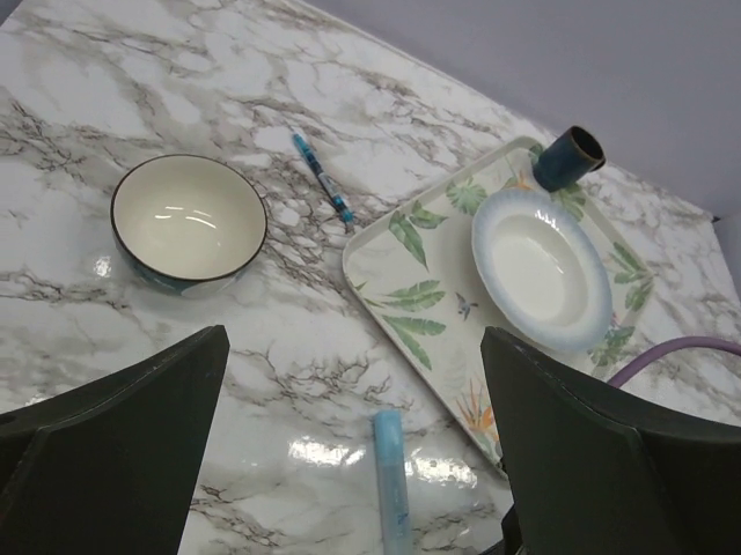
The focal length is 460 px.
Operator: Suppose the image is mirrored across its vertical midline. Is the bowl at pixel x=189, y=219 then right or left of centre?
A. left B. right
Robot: B
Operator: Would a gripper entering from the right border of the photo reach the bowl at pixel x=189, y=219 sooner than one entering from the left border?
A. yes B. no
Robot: B
